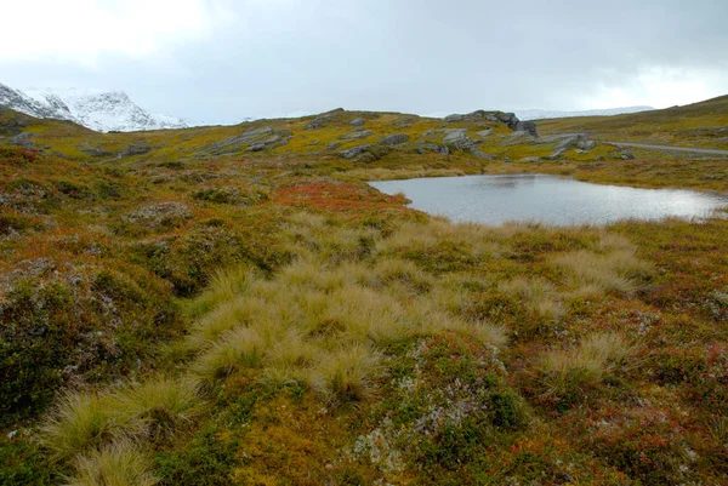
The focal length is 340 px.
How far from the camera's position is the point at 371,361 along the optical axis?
17.4 feet

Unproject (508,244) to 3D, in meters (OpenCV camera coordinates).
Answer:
(5.42, 0.05, 12.74)

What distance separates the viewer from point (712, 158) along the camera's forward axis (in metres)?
42.0

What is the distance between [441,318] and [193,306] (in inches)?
206

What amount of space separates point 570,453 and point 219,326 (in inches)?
223

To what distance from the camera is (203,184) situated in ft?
78.0

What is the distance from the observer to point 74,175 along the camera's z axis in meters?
16.8

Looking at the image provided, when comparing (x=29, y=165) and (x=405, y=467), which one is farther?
(x=29, y=165)

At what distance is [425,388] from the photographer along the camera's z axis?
4703 mm

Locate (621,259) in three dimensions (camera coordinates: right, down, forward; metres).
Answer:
(7.70, 0.51, 10.18)

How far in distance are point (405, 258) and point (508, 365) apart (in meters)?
5.61

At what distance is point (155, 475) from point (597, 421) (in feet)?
17.2

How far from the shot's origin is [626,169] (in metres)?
38.4

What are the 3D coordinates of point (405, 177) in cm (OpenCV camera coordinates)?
(532, -833, 4331)

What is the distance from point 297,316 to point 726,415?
6511 millimetres

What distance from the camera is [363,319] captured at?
6488 millimetres

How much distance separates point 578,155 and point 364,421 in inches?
2501

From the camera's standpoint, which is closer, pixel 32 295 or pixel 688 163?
pixel 32 295

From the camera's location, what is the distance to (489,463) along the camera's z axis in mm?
3820

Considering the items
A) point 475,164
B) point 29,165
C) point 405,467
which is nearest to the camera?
point 405,467

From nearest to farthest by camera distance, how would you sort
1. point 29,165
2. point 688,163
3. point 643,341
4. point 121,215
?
point 643,341, point 121,215, point 29,165, point 688,163

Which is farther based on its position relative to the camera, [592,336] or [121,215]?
[121,215]

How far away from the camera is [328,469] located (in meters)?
3.79
